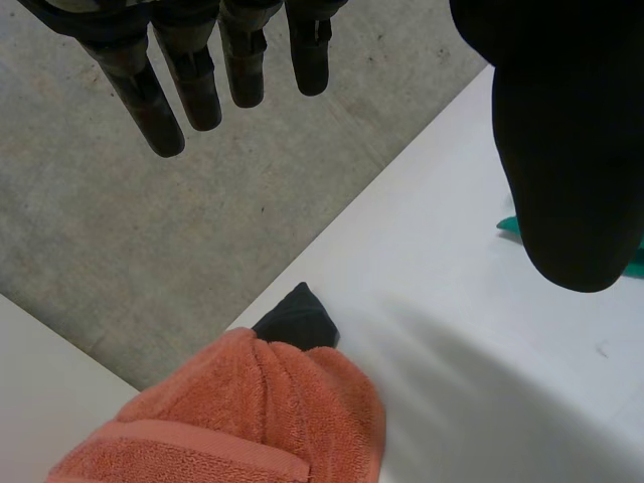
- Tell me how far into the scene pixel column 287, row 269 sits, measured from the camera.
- About 677 millimeters
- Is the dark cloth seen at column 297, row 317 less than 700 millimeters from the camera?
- Yes
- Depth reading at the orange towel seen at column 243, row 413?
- About 293 millimeters
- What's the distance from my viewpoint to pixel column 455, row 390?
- About 242 millimeters
